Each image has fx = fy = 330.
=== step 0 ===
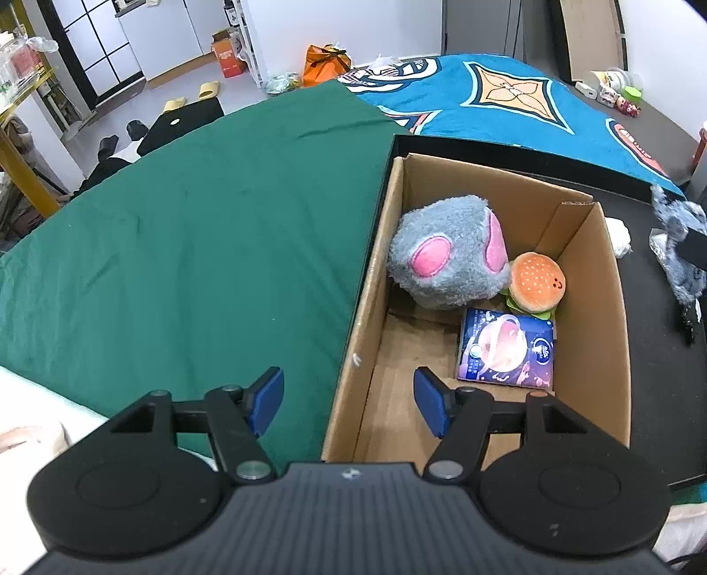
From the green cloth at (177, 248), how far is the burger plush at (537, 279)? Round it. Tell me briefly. About 36 centimetres, straight-line.
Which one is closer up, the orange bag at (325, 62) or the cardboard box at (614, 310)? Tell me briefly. The cardboard box.
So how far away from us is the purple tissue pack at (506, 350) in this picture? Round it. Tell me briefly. The purple tissue pack at (506, 350) sits about 20 centimetres away.
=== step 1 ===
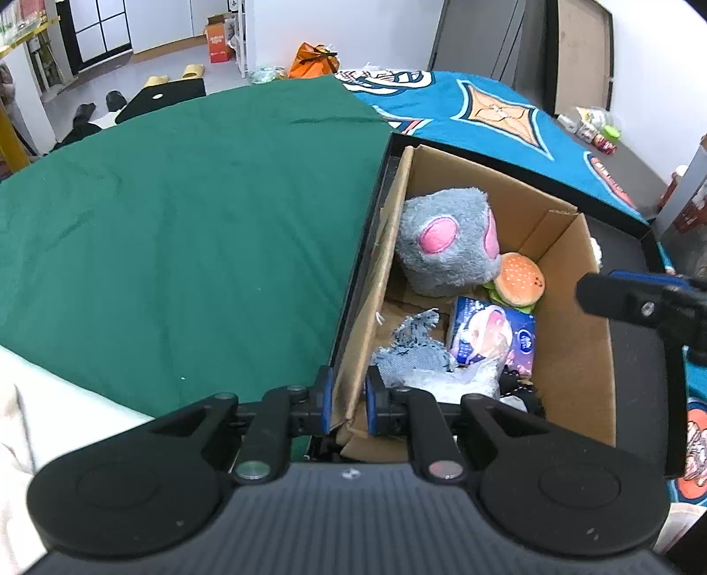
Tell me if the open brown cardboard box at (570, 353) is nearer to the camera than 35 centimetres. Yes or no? Yes
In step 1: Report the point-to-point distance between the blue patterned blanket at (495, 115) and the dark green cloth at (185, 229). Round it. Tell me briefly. They're about 52 centimetres apart.
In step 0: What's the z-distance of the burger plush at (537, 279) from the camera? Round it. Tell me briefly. The camera is 21 centimetres from the burger plush at (537, 279).
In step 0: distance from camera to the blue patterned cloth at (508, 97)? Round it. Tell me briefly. The camera is 42 centimetres from the blue patterned cloth at (508, 97).
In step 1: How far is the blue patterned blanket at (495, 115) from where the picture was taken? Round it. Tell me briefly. The blue patterned blanket at (495, 115) sits about 48 centimetres away.
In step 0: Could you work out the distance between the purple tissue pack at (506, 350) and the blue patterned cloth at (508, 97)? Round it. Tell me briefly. It's about 44 centimetres.
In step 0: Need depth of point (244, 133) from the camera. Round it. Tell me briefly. 44 centimetres or so.
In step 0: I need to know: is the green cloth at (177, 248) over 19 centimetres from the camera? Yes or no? Yes
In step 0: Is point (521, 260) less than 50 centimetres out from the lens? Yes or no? Yes
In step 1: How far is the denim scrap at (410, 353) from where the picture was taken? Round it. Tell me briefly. Maybe 20 centimetres.
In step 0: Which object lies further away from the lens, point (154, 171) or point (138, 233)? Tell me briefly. Point (154, 171) is further.
